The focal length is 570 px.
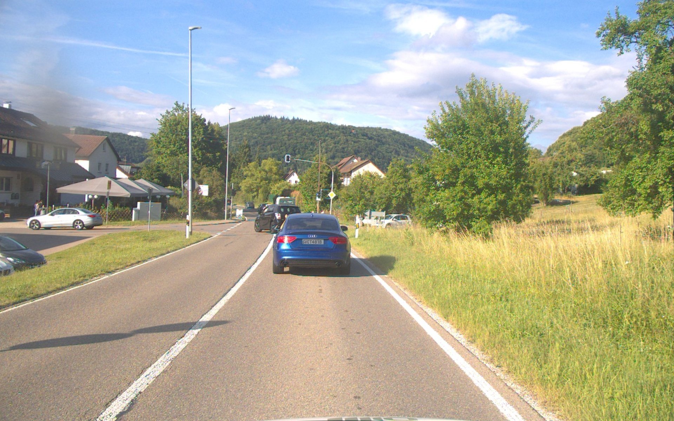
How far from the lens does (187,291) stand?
1022cm

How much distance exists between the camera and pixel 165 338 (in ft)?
21.4

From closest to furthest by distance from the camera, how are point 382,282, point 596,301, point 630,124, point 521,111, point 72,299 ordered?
1. point 596,301
2. point 72,299
3. point 382,282
4. point 630,124
5. point 521,111

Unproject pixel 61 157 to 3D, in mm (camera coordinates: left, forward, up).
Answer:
(30101, 60762, 5072)

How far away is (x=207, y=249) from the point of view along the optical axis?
19.8 metres

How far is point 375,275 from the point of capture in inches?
521

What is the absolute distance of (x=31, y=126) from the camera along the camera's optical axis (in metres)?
58.9

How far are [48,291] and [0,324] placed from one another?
3.09 meters

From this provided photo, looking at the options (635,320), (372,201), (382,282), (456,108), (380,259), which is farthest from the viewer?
(372,201)

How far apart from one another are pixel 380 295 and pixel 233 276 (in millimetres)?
3957

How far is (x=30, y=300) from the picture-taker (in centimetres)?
938

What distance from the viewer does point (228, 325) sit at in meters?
7.20

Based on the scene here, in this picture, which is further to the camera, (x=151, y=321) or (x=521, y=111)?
(x=521, y=111)

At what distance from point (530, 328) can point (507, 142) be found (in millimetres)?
16679

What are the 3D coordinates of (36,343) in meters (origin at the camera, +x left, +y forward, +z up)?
(3.37, 6.24, -1.43)

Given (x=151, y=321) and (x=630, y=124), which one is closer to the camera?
(x=151, y=321)

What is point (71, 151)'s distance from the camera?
6229cm

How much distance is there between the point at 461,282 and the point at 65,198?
5708 cm

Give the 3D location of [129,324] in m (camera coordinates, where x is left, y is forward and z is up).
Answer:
(2.76, 7.33, -1.45)

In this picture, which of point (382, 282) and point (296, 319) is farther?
point (382, 282)

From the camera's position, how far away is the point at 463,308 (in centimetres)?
842

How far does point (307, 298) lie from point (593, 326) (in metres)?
4.55

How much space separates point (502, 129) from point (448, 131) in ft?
7.14
